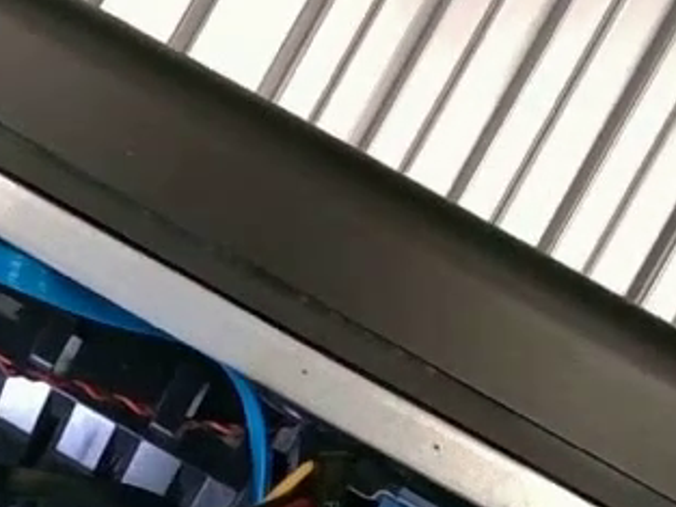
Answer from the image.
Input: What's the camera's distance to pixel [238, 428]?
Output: Maybe 22.2 centimetres.
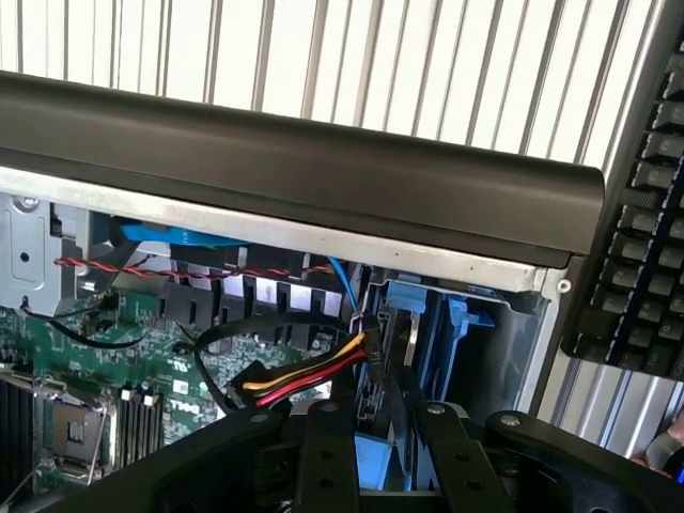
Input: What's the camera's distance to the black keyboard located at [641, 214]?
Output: Maybe 27.2 centimetres.
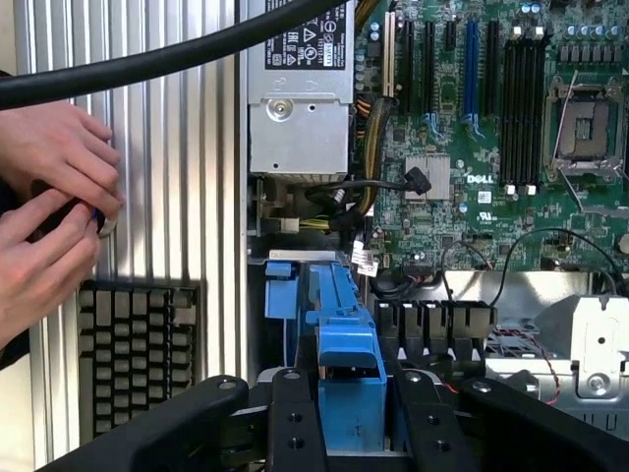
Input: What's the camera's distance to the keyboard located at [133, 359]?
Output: Maybe 39.8 centimetres.
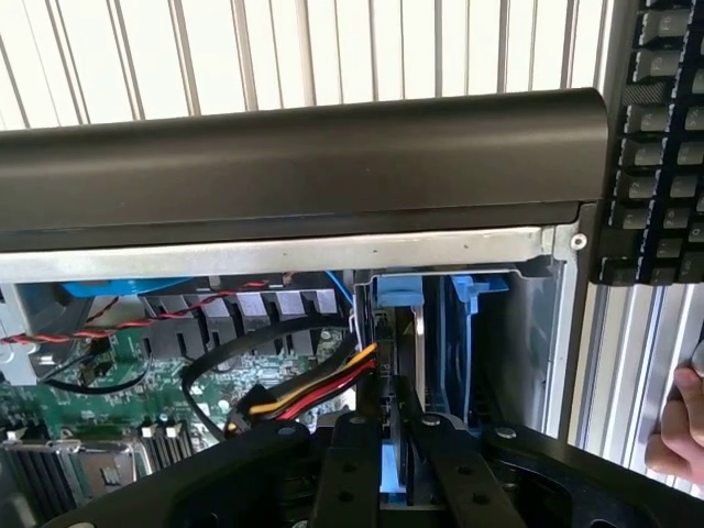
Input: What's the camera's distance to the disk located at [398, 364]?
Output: Maybe 17.2 centimetres.
